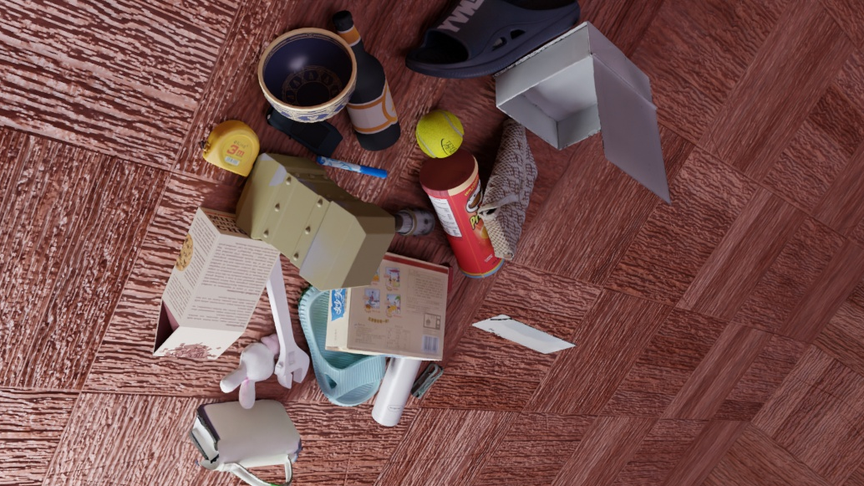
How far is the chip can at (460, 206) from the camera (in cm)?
118.6
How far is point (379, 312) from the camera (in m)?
1.145
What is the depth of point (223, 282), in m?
0.975
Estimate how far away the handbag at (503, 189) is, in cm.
117.1
